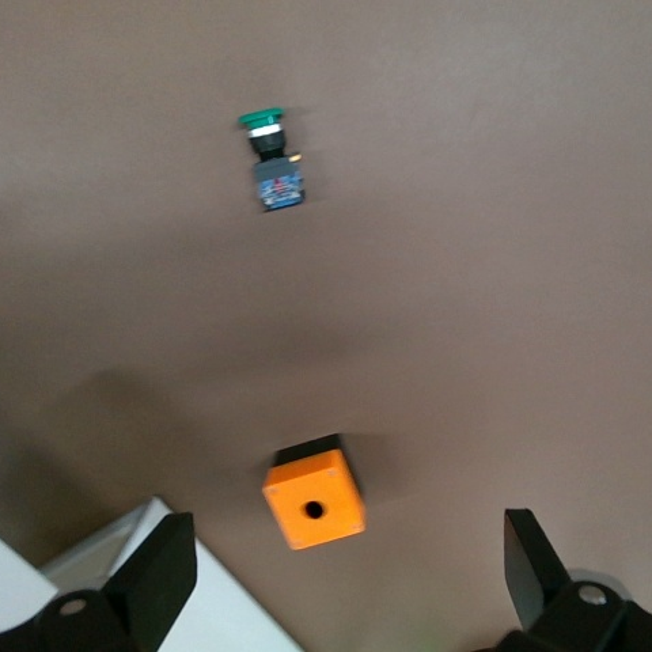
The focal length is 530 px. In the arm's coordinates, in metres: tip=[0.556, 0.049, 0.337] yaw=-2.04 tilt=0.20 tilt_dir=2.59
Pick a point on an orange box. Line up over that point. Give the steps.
Orange box: pixel (310, 488)
Where the gripper would land: (374, 277)
Gap right in the picture ≈ -0.062 m
Gap up in the picture ≈ -0.187 m
Picture right, in the arm's axes = (cos(yaw), sin(yaw)) = (cos(-2.04), sin(-2.04)) = (-0.452, -0.892)
Picture up, in the arm's axes = (-sin(yaw), cos(yaw)) = (0.892, -0.452)
Move = gap right * picture right + gap up * picture up = -0.062 * (-0.452, -0.892) + (-0.187) * (0.892, -0.452) = (-0.139, 0.140) m
Target = tip + move = (0.556, 0.049) + (-0.139, 0.140) = (0.417, 0.189) m
Distance to move = sqrt((-0.139)^2 + 0.140^2) = 0.197 m
Lined up before the move (within 0.02 m)? 0.197 >= 0.02, so no
